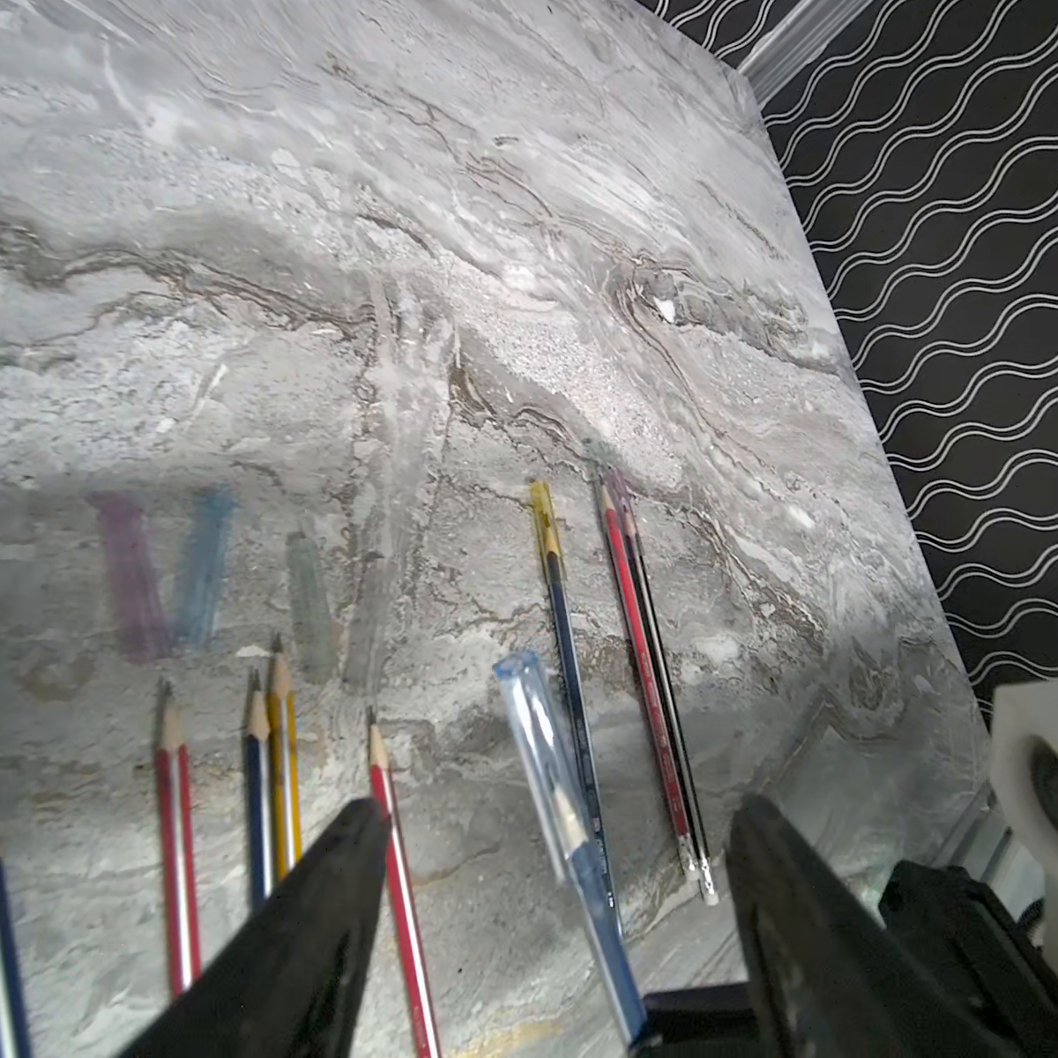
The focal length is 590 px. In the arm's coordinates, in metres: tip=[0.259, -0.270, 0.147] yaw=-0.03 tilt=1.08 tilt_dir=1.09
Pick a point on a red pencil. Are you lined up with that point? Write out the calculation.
Red pencil: at (420, 1008)
Where the gripper would land if lowered straight down: (303, 820)
Gap right in the picture ≈ 0.047 m
Gap up in the picture ≈ -0.052 m
Picture right, in the arm's axes = (cos(yaw), sin(yaw)) = (cos(-0.03), sin(-0.03)) = (1.000, -0.030)
Picture up, in the arm's axes = (-sin(yaw), cos(yaw)) = (0.030, 1.000)
Move = gap right × picture right + gap up × picture up = 0.047 × (1.000, -0.030) + (-0.052) × (0.030, 1.000) = (0.045, -0.053) m
Target = tip + move = (0.259, -0.270) + (0.045, -0.053) = (0.304, -0.323) m
Distance to move = √(0.045² + (-0.053)²) = 0.070 m
Lined up (within 0.02 m)? 0.070 ≥ 0.02, so no
